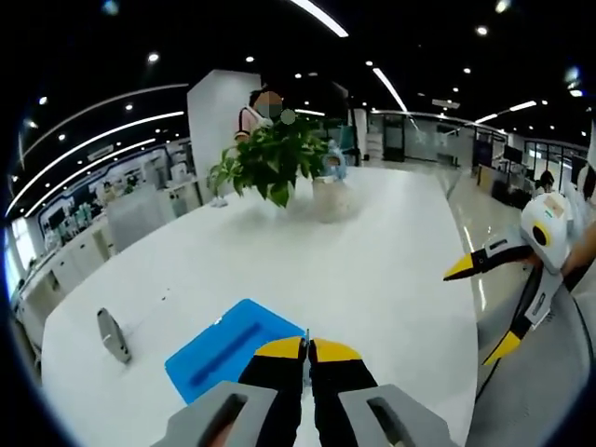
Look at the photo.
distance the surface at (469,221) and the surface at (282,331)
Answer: It's about 307.5 cm.
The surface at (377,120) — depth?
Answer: It's 477.8 cm away.
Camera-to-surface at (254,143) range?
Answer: Depth: 51.5 cm.
